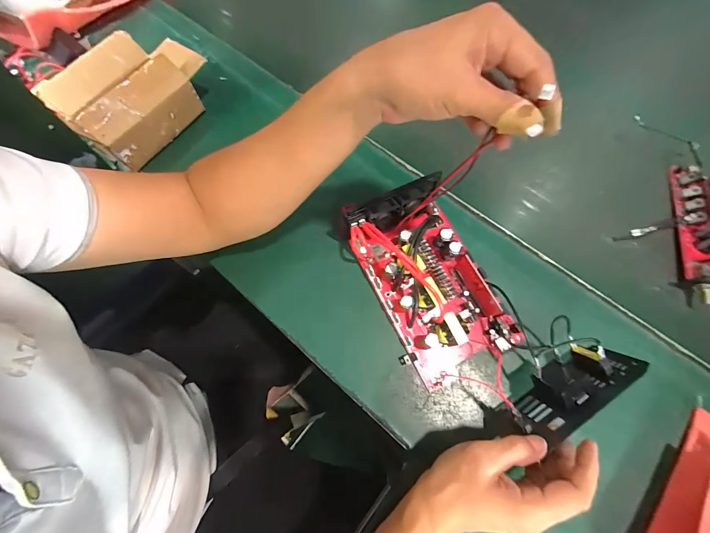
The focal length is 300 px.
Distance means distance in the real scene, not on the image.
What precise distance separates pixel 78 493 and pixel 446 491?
0.28 metres

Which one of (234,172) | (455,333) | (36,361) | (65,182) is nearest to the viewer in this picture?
(36,361)

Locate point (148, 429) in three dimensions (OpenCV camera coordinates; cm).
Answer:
(-21.4, 16.9, 31.3)

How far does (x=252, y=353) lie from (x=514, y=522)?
39.7 centimetres

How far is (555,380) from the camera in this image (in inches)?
11.93

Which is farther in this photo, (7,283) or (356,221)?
(356,221)

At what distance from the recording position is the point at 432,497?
24.6cm

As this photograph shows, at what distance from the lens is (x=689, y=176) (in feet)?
1.42

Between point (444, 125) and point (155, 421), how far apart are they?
61.7 cm

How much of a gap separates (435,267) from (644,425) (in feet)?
0.87

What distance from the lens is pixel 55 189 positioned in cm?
21.6

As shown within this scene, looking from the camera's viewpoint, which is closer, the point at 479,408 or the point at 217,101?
the point at 479,408

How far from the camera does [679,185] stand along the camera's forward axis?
0.44m

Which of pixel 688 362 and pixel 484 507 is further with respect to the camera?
pixel 688 362

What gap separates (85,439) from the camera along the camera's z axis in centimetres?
23.1

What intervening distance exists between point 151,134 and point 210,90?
0.15 metres

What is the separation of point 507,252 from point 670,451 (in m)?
0.25

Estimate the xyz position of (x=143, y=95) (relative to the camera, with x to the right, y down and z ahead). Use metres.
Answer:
(-0.278, -0.225, 0.396)

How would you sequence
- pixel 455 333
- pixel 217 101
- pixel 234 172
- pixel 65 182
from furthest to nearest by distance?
pixel 217 101 → pixel 455 333 → pixel 234 172 → pixel 65 182

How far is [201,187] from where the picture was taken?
11.95 inches

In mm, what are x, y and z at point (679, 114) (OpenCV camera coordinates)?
(1000, -469, 931)

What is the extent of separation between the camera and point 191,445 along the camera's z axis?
37.4 centimetres

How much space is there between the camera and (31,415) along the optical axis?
0.20 metres
